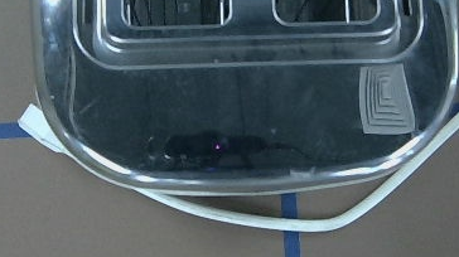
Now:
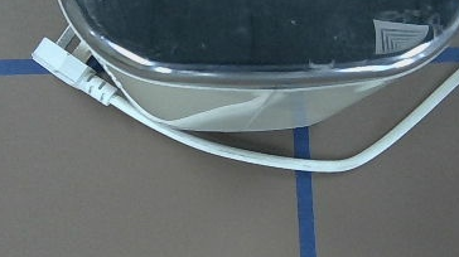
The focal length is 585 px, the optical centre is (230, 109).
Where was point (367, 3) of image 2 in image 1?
[346, 110]
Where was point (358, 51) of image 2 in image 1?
[338, 157]
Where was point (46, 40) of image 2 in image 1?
[31, 108]
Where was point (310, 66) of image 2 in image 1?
[291, 173]
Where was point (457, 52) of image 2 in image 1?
hidden
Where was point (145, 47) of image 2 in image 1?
[127, 158]
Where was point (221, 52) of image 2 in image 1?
[202, 162]
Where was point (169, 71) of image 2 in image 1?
[151, 181]
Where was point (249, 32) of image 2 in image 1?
[229, 141]
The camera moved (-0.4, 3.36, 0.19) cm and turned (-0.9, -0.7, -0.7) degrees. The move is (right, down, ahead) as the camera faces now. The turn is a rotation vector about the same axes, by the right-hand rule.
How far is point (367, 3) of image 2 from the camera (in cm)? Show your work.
In image 1: (346, 110)
Lens distortion: small
Without the rotation = (346, 110) rotated by (0.9, 0.7, 0.7) degrees = (353, 102)
Parallax in y = 102 − 3 = 99 px
Pixels from centre = 102 − 109 = -7 px
Depth = (focal length × move down − pixels from centre × move ahead) / parallax = (585 × 3.36 − (-7) × 0.19) / 99 = (1965.6 − (-1.33)) / 99 = 1966.93 / 99 = 19.9 cm
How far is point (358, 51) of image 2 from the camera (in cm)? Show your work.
In image 1: (338, 157)
Lens distortion: small
Without the rotation = (338, 157) rotated by (0.9, 0.7, 0.7) degrees = (345, 149)
Parallax in y = 149 − 51 = 98 px
Pixels from centre = 149 − 109 = 40 px
Depth = (focal length × move down − pixels from centre × move ahead) / parallax = (585 × 3.36 − 40 × 0.19) / 98 = (1965.6 − 7.6) / 98 = 1958 / 98 = 20.0 cm
